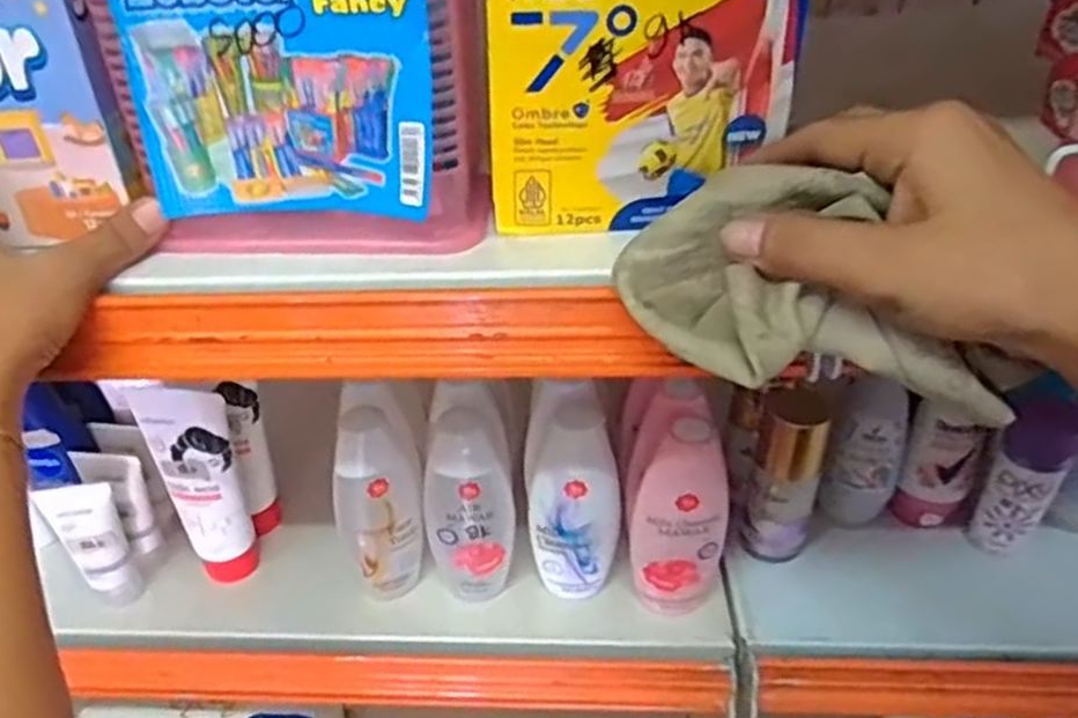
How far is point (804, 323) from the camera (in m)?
0.258
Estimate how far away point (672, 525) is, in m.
0.454
